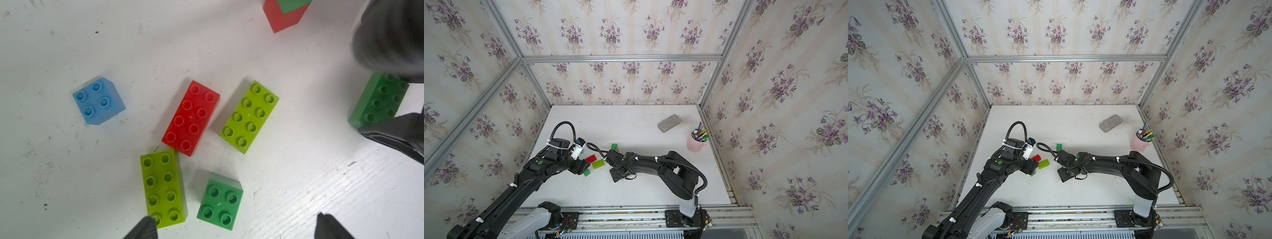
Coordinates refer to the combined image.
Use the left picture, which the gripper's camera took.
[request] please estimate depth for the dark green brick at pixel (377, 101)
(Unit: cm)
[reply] about 21.7 centimeters
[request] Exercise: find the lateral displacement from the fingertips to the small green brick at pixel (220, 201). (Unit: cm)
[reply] left: 1.6 centimeters
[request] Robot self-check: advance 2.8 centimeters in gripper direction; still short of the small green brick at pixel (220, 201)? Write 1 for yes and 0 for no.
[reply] 1
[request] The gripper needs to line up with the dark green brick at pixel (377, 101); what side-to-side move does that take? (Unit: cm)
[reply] right: 14.1 centimeters
